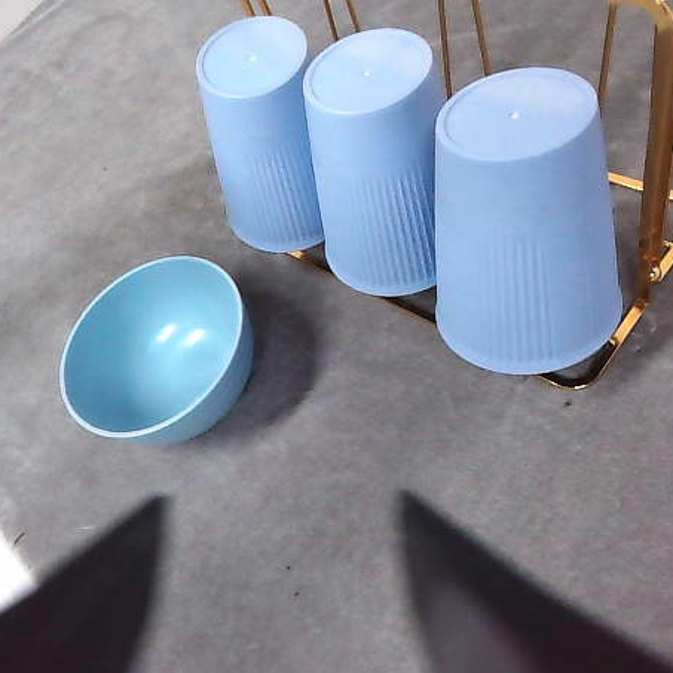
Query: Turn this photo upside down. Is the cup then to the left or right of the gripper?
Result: left
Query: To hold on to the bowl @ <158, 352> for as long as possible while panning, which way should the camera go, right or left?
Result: left
